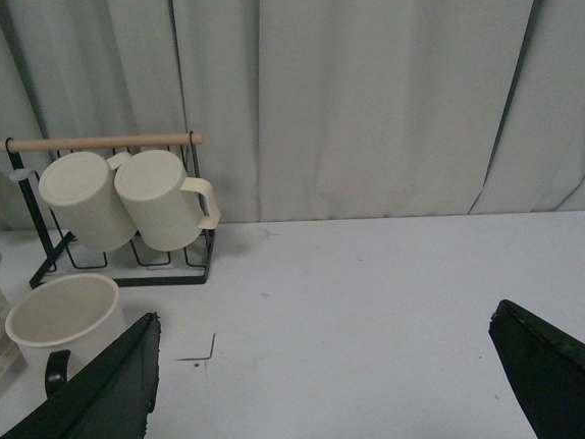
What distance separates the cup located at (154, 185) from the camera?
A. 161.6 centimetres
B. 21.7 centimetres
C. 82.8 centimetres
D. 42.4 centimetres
D.

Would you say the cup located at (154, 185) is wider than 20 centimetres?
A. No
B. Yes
A.

